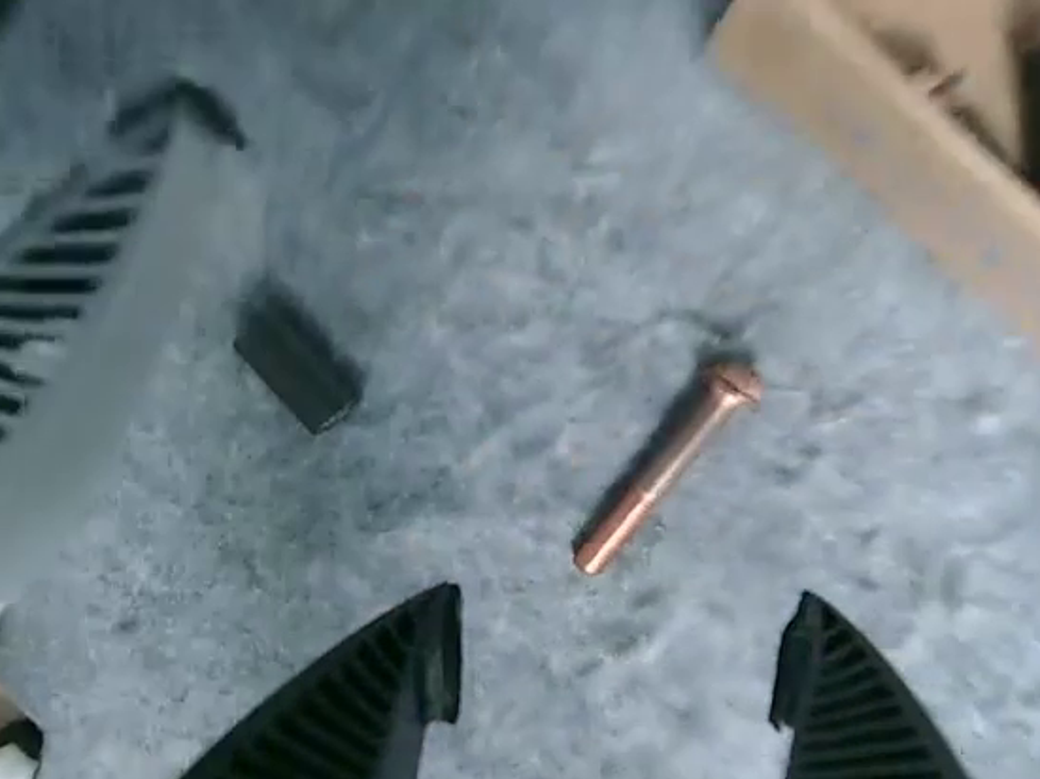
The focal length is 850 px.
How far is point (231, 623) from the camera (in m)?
0.252
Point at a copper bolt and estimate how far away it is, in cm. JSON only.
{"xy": [665, 474], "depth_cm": 24.0}
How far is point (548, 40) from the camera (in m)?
0.233
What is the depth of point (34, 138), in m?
0.236
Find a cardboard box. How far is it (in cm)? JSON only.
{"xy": [869, 142], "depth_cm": 21.0}
